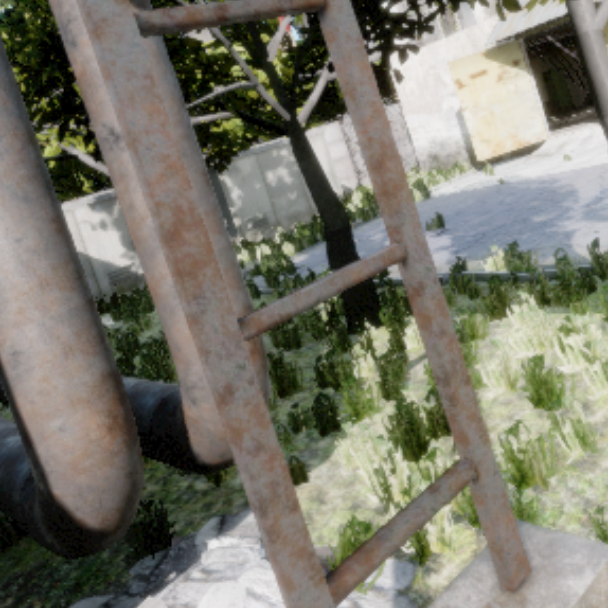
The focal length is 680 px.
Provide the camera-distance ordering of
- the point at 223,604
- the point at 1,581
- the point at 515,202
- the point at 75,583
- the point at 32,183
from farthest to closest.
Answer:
the point at 515,202
the point at 1,581
the point at 75,583
the point at 223,604
the point at 32,183

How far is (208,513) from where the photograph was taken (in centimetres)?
628

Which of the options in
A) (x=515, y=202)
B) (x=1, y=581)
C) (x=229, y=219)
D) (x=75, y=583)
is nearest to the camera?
(x=75, y=583)

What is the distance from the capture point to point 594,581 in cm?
309

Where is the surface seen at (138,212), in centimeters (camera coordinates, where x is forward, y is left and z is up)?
(408, 99, 58)

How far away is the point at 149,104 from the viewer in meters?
2.17

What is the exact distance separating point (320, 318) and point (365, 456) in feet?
14.7

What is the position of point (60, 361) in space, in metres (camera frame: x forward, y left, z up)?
(3.66, 1.26, -0.26)

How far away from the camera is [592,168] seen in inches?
680

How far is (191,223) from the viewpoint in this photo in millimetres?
2258

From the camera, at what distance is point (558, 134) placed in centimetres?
2491

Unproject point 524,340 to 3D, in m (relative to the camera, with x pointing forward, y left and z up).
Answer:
(7.02, -2.26, -0.32)

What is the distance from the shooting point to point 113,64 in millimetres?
2093

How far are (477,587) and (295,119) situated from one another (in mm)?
7297

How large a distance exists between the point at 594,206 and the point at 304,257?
8.18 m

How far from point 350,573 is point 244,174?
2329 cm

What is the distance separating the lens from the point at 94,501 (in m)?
3.90

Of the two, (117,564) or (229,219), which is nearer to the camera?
(117,564)

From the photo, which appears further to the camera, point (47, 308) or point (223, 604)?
point (223, 604)

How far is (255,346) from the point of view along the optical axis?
14.4 feet

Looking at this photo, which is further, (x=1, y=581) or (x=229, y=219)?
(x=229, y=219)

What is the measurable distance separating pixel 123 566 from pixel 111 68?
4.82 metres

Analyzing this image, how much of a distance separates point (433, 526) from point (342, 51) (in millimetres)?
3185
